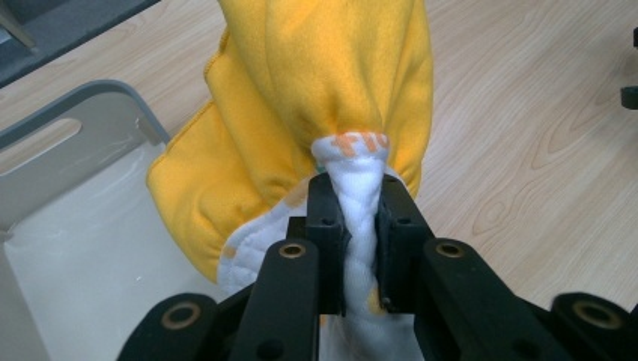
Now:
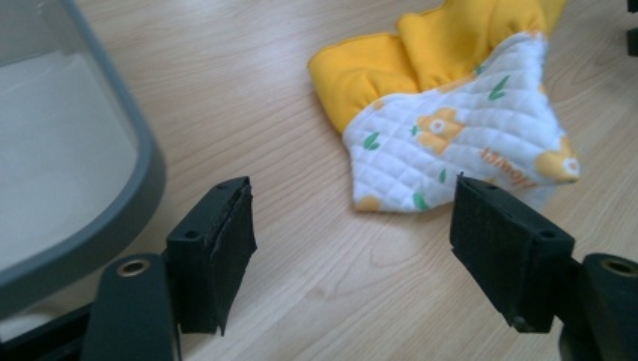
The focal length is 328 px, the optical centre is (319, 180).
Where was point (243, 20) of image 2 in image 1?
hidden
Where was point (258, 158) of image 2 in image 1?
hidden
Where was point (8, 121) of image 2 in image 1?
[132, 212]
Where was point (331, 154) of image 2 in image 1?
hidden
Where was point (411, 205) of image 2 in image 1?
hidden
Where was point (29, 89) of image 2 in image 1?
[136, 181]
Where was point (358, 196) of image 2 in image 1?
hidden
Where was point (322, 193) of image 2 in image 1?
hidden
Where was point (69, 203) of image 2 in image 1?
[195, 280]
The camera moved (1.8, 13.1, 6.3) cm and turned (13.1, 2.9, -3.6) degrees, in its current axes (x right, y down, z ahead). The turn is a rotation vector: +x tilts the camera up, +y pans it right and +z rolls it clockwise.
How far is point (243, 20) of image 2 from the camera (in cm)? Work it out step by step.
In image 1: hidden, so can't triangulate
Estimated depth ≈ 32.0 cm
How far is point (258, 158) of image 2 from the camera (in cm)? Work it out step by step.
In image 1: hidden, so can't triangulate
Estimated depth ≈ 22.3 cm
